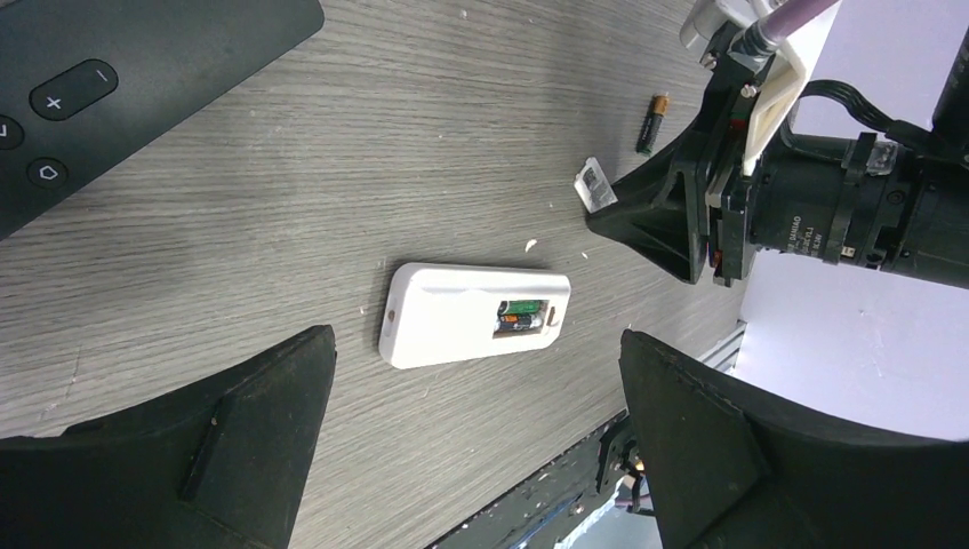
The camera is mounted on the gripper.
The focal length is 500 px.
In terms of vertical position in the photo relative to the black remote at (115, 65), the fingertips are further down.
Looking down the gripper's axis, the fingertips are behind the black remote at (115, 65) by 3.9 centimeters.
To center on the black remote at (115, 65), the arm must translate left.
